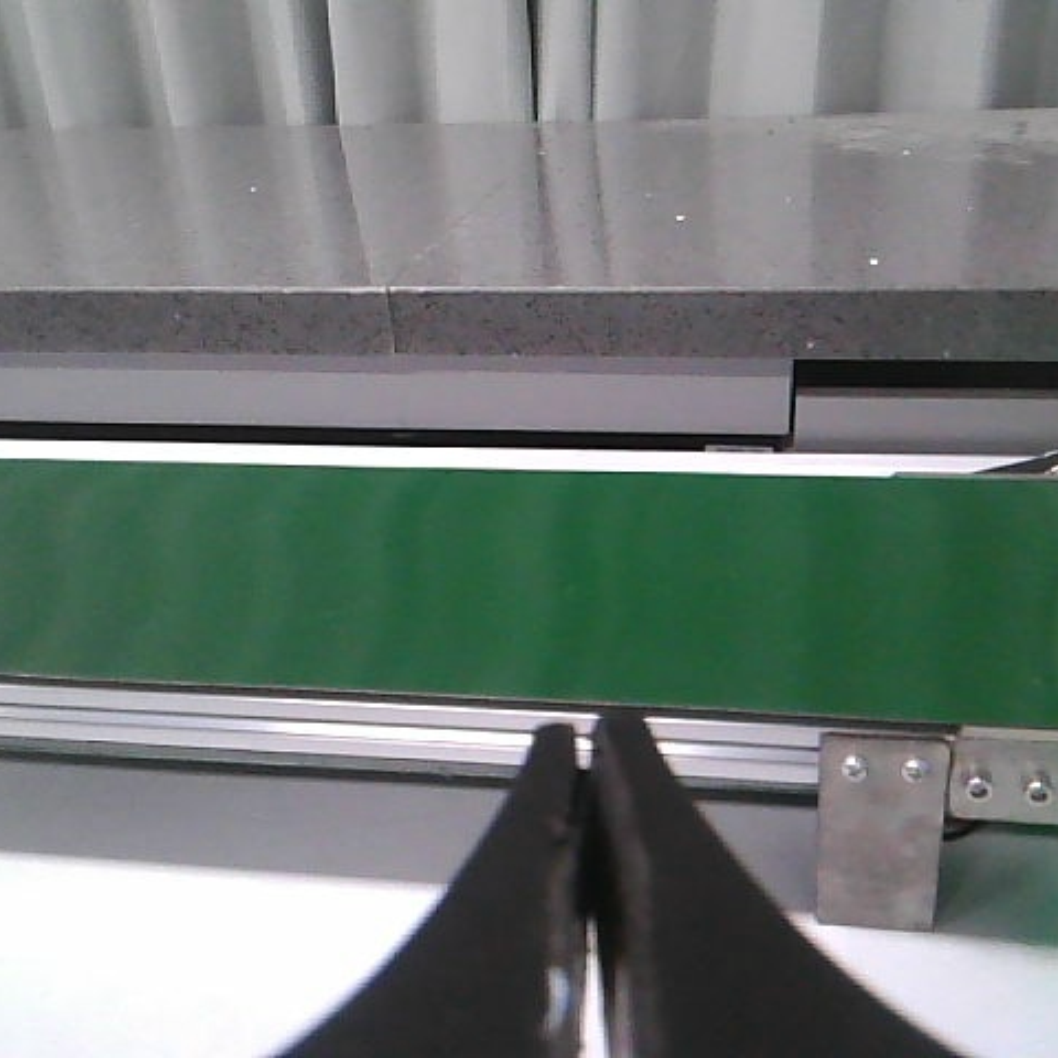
The camera sees the metal bracket at a depth of 30 centimetres.
The span of the metal bracket from edge to edge is 3 centimetres.
